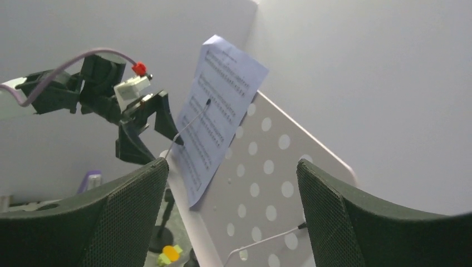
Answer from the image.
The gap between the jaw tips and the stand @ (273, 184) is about 18.9 cm.
